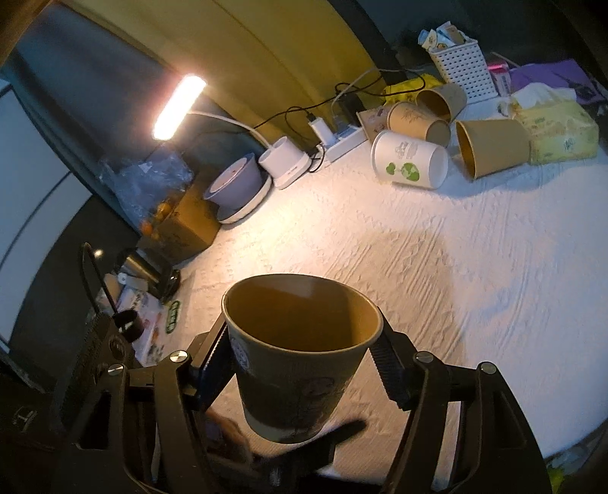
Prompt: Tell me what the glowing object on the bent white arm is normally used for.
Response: It is normally used to light up a desk or table.

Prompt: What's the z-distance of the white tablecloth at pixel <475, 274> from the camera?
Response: Roughly 16.1 cm from the viewpoint.

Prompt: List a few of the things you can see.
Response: Paper cups, a lamp, a power strip, a basket, a curtain

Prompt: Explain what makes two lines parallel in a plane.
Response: They stay the same distance apart and never meet.

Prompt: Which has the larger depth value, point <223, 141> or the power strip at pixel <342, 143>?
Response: Point <223, 141> sits farther back.

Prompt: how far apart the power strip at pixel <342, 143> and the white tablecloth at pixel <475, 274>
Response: The distance is about 36.6 cm.

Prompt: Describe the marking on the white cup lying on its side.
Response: Green leaf-like print

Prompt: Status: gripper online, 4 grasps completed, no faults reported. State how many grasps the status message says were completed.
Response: 4 grasps

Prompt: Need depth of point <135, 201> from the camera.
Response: I'd say 52.0 cm.

